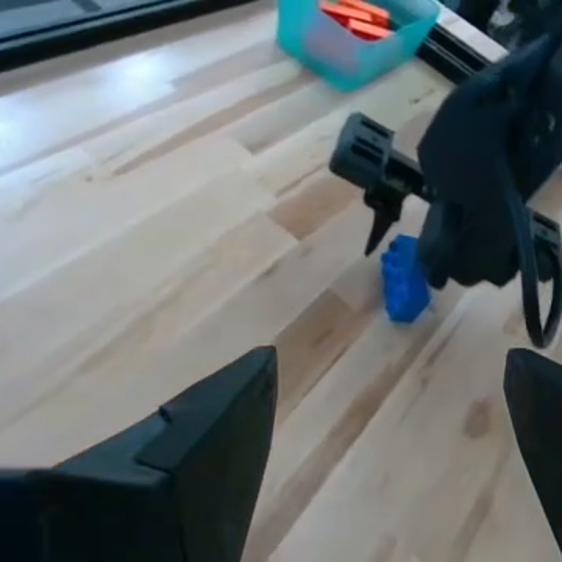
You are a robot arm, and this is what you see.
Is the blue block sitting left or right of the fingertips?
A. right
B. left
A
How far forward along the tool axis does the blue block sit relative to the gripper's fingertips?
A. 6.0 inches
B. 10.6 inches
B
